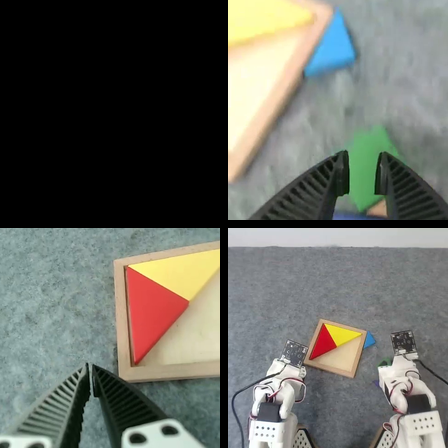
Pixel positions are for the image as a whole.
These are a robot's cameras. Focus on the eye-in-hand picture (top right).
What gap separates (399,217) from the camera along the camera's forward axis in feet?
0.289

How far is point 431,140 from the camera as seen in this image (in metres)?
0.170

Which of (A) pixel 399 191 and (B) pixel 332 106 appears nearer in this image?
(A) pixel 399 191

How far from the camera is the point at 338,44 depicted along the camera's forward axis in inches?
7.18

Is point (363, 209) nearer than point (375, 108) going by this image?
Yes

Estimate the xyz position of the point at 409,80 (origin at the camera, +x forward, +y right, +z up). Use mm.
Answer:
(181, 47, 20)

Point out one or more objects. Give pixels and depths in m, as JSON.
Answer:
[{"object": "small tan-orange scrap", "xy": [379, 209], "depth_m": 0.155}]

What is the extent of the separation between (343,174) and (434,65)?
0.350 ft

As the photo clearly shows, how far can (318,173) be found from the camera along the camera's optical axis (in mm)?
111

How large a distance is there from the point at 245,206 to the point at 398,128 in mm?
103

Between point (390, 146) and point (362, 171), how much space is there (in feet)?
0.074

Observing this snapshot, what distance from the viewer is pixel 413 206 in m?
0.093

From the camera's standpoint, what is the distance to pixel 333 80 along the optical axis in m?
0.186

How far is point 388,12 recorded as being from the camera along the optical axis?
192 mm

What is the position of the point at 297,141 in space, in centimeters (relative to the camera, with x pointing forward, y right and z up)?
(17.9, -2.5, -2.0)

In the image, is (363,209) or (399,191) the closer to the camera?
(399,191)

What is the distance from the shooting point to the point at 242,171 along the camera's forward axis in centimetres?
17.4

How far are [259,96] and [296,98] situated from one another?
0.074ft
